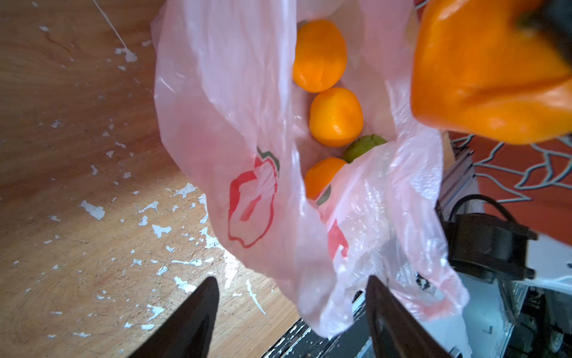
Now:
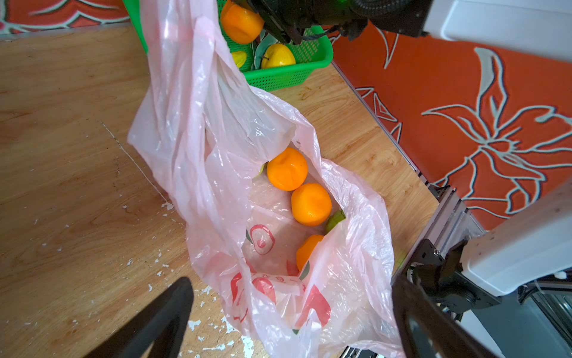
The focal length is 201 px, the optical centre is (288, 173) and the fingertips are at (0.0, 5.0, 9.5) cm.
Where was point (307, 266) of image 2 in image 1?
[328, 190]
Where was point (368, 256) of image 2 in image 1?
[415, 193]
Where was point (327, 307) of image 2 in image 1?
[344, 244]
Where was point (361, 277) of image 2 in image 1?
[402, 217]
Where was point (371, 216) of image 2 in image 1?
[430, 144]
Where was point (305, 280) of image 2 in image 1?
[324, 206]
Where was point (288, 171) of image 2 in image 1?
[322, 59]
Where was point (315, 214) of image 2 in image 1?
[343, 130]
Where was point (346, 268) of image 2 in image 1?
[371, 204]
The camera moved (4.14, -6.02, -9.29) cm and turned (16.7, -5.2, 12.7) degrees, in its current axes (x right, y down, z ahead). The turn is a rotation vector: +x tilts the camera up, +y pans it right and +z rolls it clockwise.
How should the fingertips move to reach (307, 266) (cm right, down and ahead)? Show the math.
Same point in image 1: (328, 190)
Lens distortion: small
Without the rotation = (328, 190) rotated by (-16.7, 5.2, -12.7) degrees = (361, 240)
Shift in x = 361 − 307 = 54 px
Pixels from centre = 361 − 288 = 73 px
Depth = (focal length × move right − pixels from centre × move ahead) / shift = (201 × 4.14 − 73 × (-9.29)) / 54 = (832.14 − (-678.17)) / 54 = 1510.31 / 54 = 28.0 cm
Right of the camera ≈ 2.7 cm
Down from the camera ≈ 12.1 cm
Offset = (right, down, depth) − fingertips = (2.7, 12.1, 28.0) − (0.0, 5.0, 9.5) = (2.7, 7.1, 18.5) cm
Is that point where the fingertips would close? no
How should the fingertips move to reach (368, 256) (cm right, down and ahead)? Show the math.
Same point in image 1: (415, 193)
Lens distortion: small
Without the rotation = (415, 193) rotated by (-16.7, 5.2, -12.7) degrees = (459, 223)
Shift in x = 459 − 368 = 91 px
Pixels from centre = 459 − 288 = 171 px
Depth = (focal length × move right − pixels from centre × move ahead) / shift = (201 × 4.14 − 171 × (-9.29)) / 91 = (832.14 − (-1588.59)) / 91 = 2420.73 / 91 = 26.6 cm
Right of the camera ≈ 10.6 cm
Down from the camera ≈ 10.2 cm
Offset = (right, down, depth) − fingertips = (10.6, 10.2, 26.6) − (0.0, 5.0, 9.5) = (10.6, 5.2, 17.1) cm
Is that point where the fingertips would close? no
